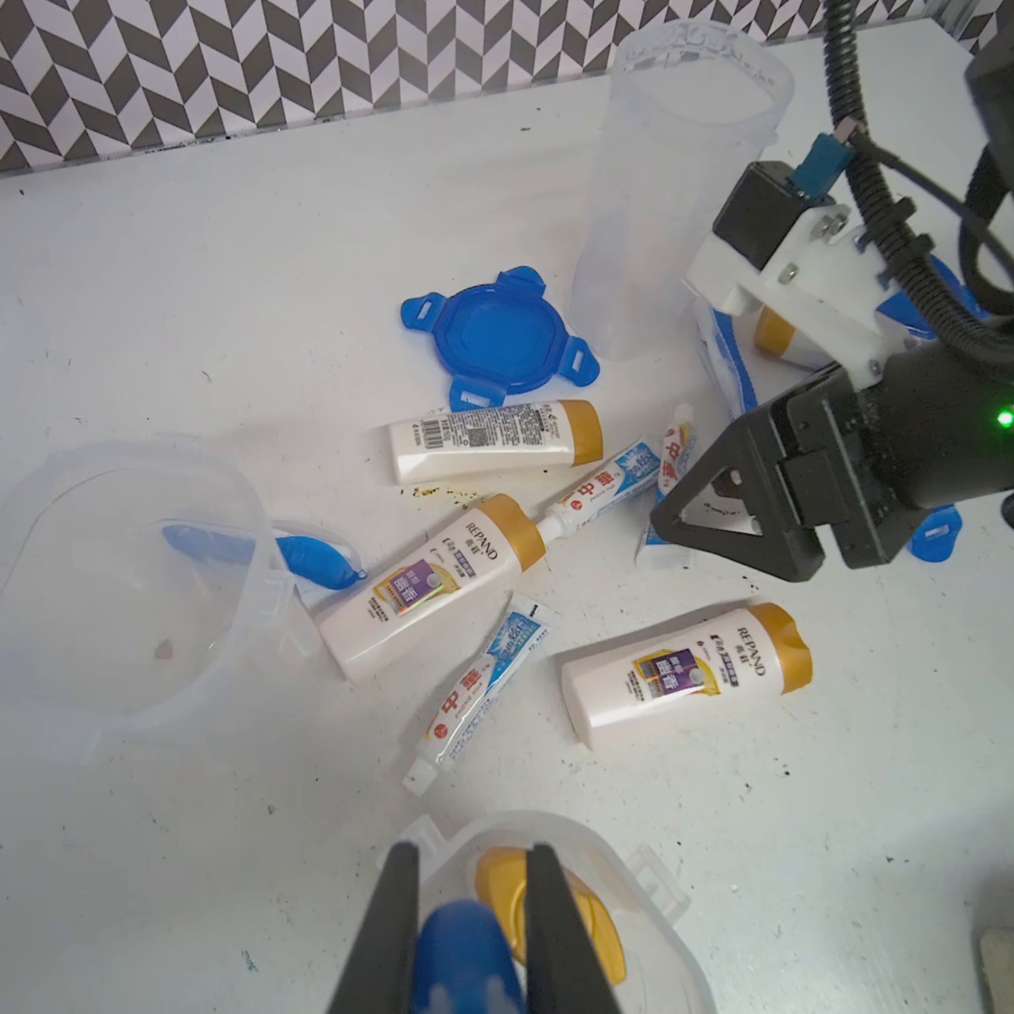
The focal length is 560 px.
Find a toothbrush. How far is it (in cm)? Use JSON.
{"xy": [460, 952], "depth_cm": 7.0}
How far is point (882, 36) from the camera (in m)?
0.553
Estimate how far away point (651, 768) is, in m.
0.272
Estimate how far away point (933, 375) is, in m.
0.190
